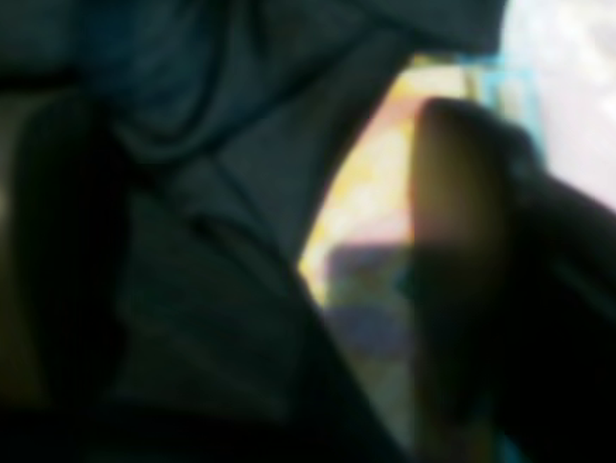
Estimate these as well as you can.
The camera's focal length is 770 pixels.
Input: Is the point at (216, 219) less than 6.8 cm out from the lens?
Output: no
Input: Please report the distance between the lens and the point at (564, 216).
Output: 8.2 cm
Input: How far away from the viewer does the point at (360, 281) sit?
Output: 10.5 cm
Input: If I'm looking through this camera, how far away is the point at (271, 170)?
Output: 10.3 cm
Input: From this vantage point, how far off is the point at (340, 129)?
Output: 10.3 cm
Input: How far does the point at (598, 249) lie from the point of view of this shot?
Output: 7.8 cm
